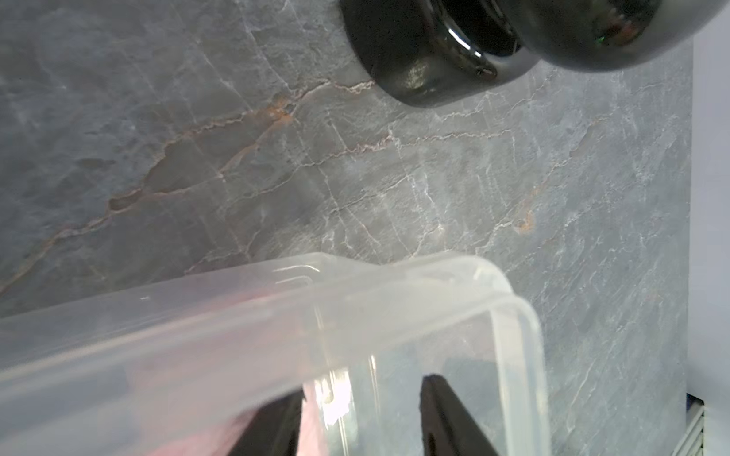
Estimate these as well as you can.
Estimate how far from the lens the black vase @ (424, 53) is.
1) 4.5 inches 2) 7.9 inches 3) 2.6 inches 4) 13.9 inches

1

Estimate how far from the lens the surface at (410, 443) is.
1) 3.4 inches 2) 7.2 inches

2

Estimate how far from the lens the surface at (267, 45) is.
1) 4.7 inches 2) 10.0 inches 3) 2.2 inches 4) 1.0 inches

1

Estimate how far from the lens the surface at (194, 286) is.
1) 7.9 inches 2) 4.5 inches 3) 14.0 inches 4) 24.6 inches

2

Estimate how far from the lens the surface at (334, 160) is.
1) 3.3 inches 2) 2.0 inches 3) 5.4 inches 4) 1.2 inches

3

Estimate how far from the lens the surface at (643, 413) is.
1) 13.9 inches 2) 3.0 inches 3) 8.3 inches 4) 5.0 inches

1

